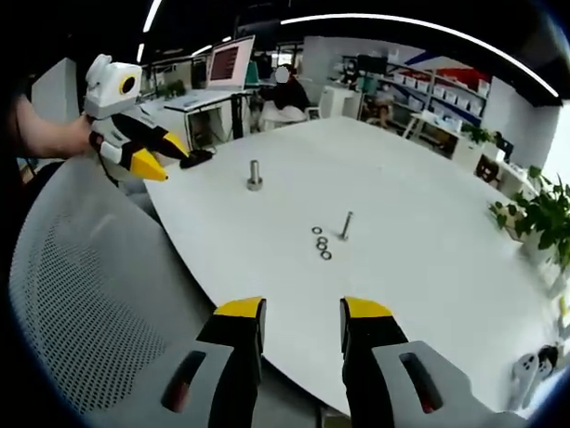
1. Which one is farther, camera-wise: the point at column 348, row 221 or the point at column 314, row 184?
The point at column 314, row 184.
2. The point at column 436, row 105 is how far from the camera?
About 319.6 centimetres.
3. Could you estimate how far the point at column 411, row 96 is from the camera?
About 359.4 centimetres.
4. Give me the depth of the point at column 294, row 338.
About 21.2 centimetres.
